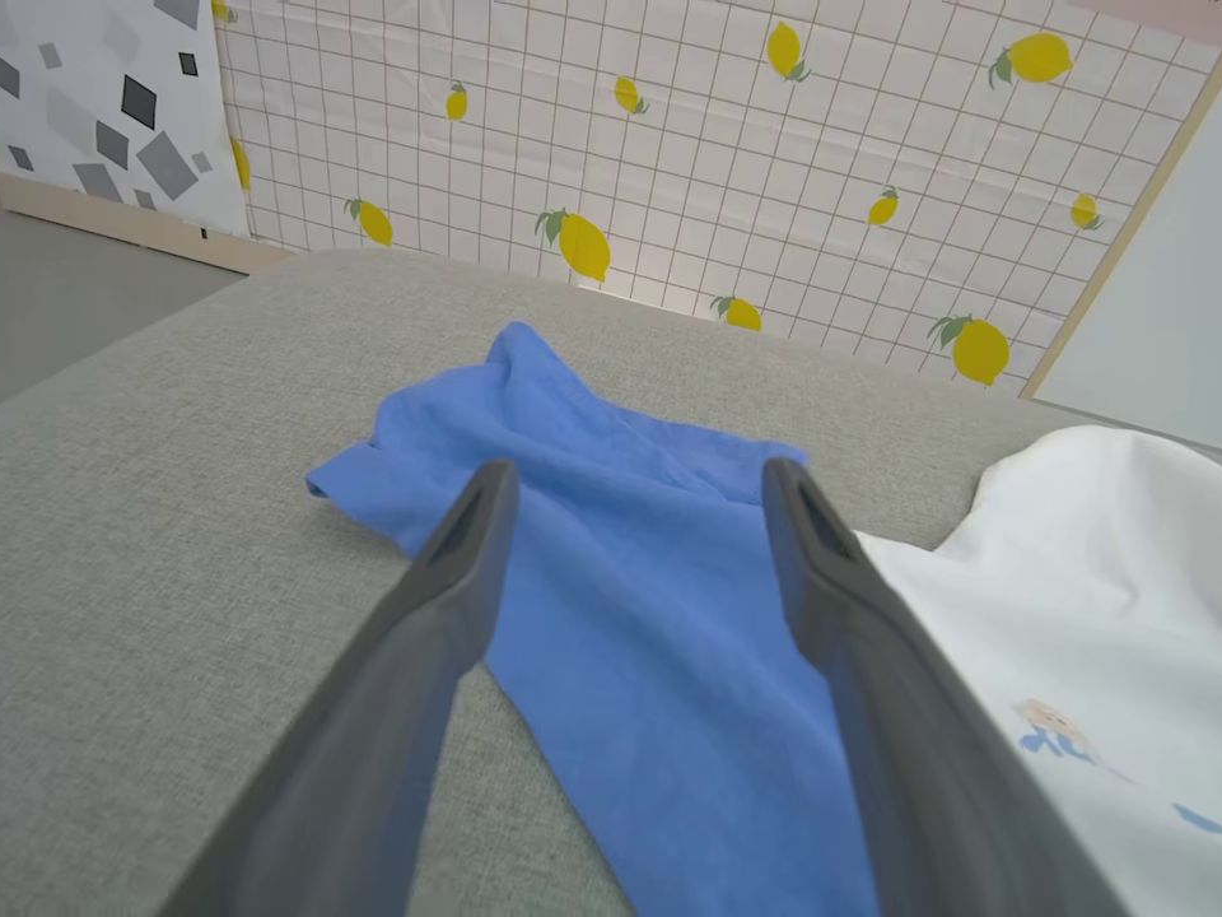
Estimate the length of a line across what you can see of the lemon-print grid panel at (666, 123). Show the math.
True size: about 124.0 cm
Edge pixels: (216, 33), (1136, 217)
Size in the image = sqrt((1136 - 216)^2 + (217 - 33)^2) = 938 px
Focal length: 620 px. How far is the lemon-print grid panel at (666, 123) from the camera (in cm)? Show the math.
Distance from the camera = focal length * true size / size in the image = 620 * 124.0 / 938 = 82.0 cm
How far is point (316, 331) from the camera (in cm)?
32.2
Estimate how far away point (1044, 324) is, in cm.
82.8
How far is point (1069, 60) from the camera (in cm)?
67.0
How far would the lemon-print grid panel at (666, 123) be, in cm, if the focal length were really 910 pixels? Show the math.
Distance from the camera = focal length * true size / size in the image = 910 * 124.0 / 938 = 120.3 cm
